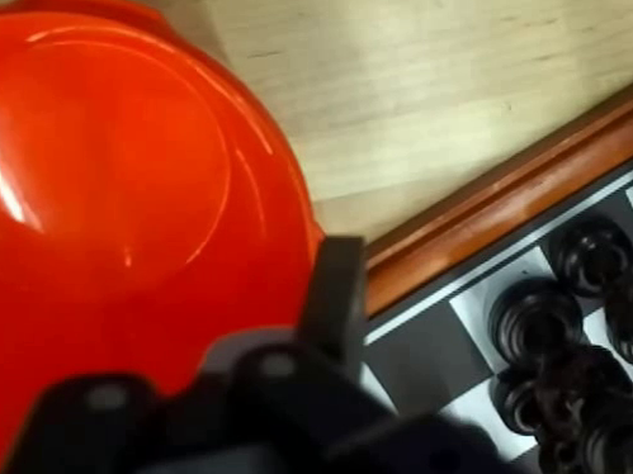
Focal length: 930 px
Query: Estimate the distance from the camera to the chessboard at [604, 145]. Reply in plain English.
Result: The scene depth at the chessboard at [604, 145] is 13.3 in.
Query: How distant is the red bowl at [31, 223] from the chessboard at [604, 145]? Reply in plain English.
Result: The Euclidean distance from the chessboard at [604, 145] to the red bowl at [31, 223] measures 8.2 in.
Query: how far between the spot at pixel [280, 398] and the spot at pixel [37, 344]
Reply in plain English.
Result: The actual distance between the spot at pixel [280, 398] and the spot at pixel [37, 344] is close to 9.3 in.
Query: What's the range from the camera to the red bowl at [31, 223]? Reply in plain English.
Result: From the viewpoint of this photo, the red bowl at [31, 223] is 13.4 in away.
